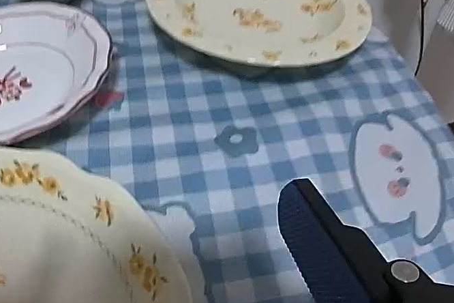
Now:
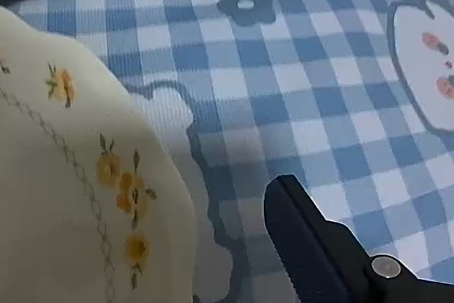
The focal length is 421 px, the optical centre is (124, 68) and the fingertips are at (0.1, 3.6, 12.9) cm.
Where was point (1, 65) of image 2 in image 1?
[61, 194]
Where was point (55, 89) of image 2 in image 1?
[100, 213]
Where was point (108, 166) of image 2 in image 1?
[136, 263]
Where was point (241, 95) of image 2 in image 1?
[230, 209]
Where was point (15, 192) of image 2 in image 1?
[73, 279]
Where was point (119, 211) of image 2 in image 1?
[144, 290]
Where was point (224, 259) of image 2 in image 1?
out of view
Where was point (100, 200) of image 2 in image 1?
[132, 284]
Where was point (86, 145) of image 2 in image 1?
[121, 250]
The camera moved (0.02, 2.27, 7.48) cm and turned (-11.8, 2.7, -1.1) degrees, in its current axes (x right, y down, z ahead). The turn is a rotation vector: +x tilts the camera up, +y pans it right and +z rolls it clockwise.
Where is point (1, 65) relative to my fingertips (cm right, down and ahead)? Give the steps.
Same point in image 1: (61, 194)
Lens distortion: small
Corrected for the turn = (61, 194) rotated by (11.8, -2.7, 1.1) degrees = (42, 103)
Parallax in x = 42 - 1 = 41 px
Pixels from centre = 42 - 124 = -82 px
Depth = (focal length * move right - pixels from centre * move ahead) / parallax = (421 * 0.02 - (-82) * 7.48) / 41 = (8.42 - (-613.36)) / 41 = 621.78 / 41 = 15.2 cm
Right of the camera = (x - centre x) * depth / focal length = (1 - 124) * 15.2 / 421 = -4.4 cm
Down from the camera = (y - centre y) * depth / focal length = (65 - 68) * 15.2 / 421 = -0.1 cm
Offset = (right, down, depth) - fingertips = (-4.4, -0.1, 15.2) - (0.1, 3.6, 12.9) = (-4.5, -3.7, 2.3) cm
Would the fingertips close on that exact spot? no
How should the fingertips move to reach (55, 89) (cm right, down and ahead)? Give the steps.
Same point in image 1: (100, 213)
Lens distortion: too large to triangulate
Estimated depth ≈ 14.5 cm
Right of the camera = (x - centre x) * depth / focal length = (55 - 124) * 14.5 / 421 = -2.4 cm
Down from the camera = (y - centre y) * depth / focal length = (89 - 68) * 14.5 / 421 = 0.7 cm
Offset = (right, down, depth) - fingertips = (-2.4, 0.7, 14.5) - (0.1, 3.6, 12.9) = (-2.5, -2.9, 1.6) cm
Would the fingertips close on that exact spot? no
